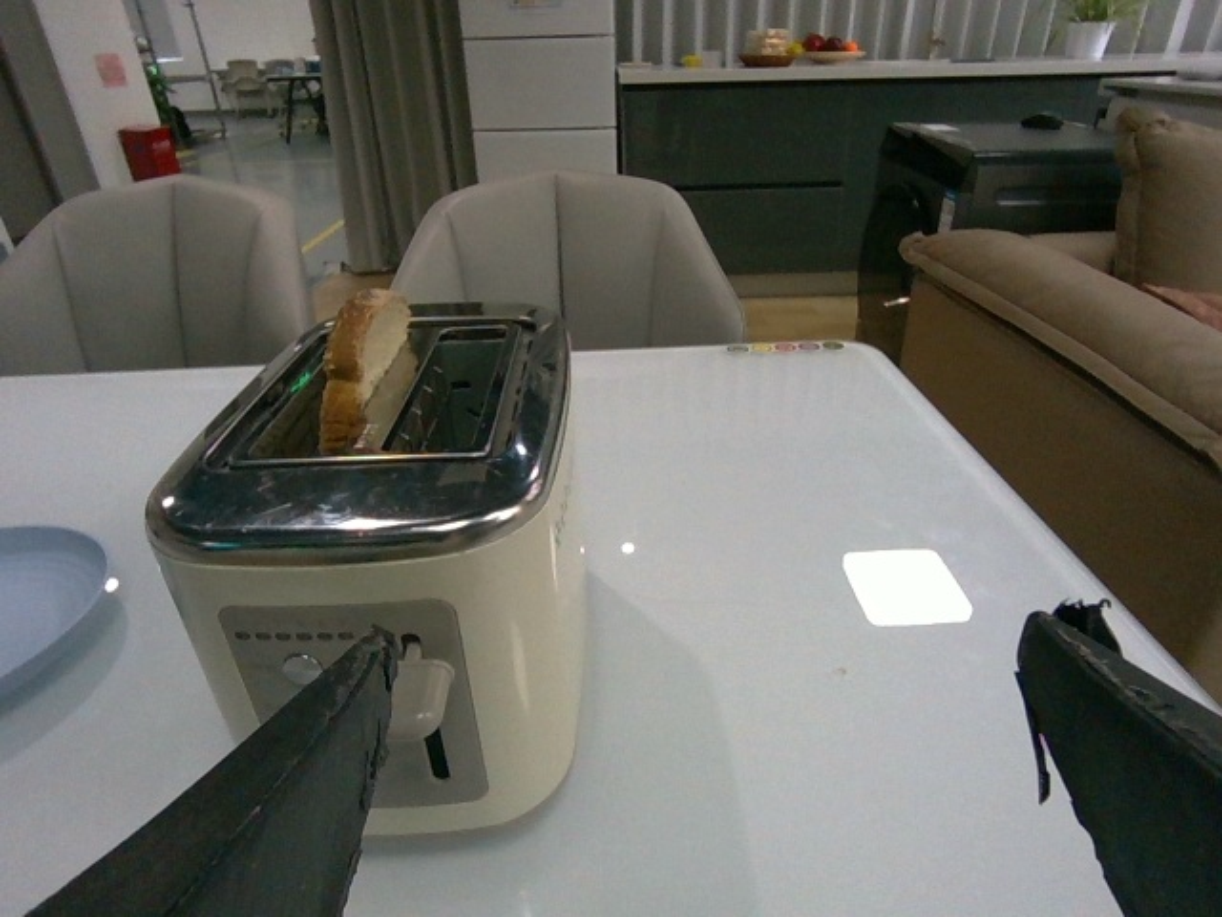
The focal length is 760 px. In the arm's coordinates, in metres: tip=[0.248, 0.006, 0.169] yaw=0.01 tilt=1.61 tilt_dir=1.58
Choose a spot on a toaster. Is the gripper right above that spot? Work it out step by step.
Toaster: at (375, 574)
Going straight down, the gripper lands: below the picture
Offset right in the picture ≈ -0.092 m
Offset up in the picture ≈ 0.130 m
Picture right, in the arm's axes = (cos(yaw), sin(yaw)) = (cos(0.01), sin(0.01)) = (1.000, 0.010)
Picture up, in the arm's axes = (-sin(yaw), cos(yaw)) = (-0.010, 1.000)
Move = offset right · picture right + offset up · picture up = -0.092 · (1.000, 0.010) + 0.130 · (-0.010, 1.000) = (-0.093, 0.129) m
Target = tip + move = (0.248, 0.006) + (-0.093, 0.129) = (0.155, 0.135) m
Distance to move = √((-0.093)² + 0.129²) = 0.159 m
Lined up (within 0.02 m)? 0.159 ≥ 0.02, so no
